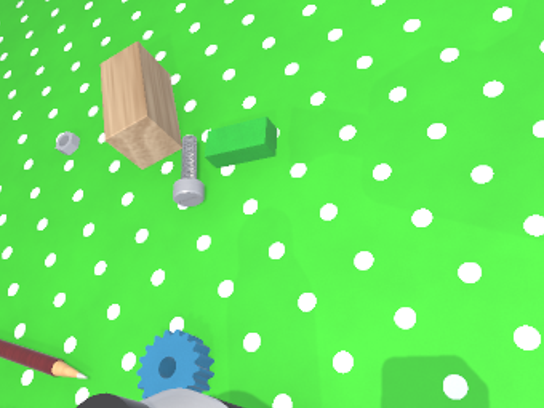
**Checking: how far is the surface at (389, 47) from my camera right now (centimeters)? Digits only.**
33.7

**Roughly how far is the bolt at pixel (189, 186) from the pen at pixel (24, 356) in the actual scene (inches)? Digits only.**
5.8

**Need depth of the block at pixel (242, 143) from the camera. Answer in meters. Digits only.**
0.336

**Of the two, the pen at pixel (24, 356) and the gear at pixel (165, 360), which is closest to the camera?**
gear

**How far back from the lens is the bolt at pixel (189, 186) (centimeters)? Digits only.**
33.7

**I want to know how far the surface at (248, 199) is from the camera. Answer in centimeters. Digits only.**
33.4

